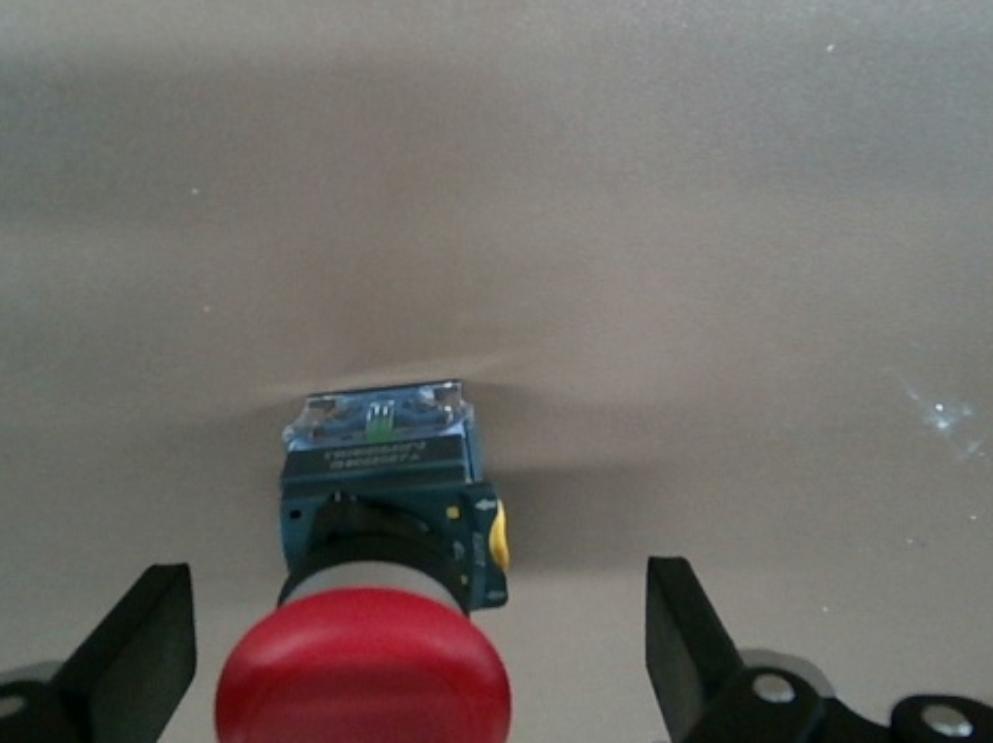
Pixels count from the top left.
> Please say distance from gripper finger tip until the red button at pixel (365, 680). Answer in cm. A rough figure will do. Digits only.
6
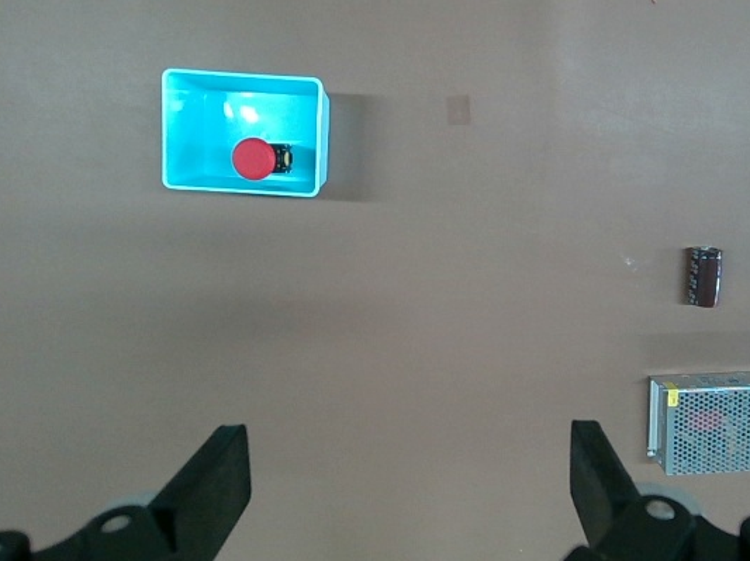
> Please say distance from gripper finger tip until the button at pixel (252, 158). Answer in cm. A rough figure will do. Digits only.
39
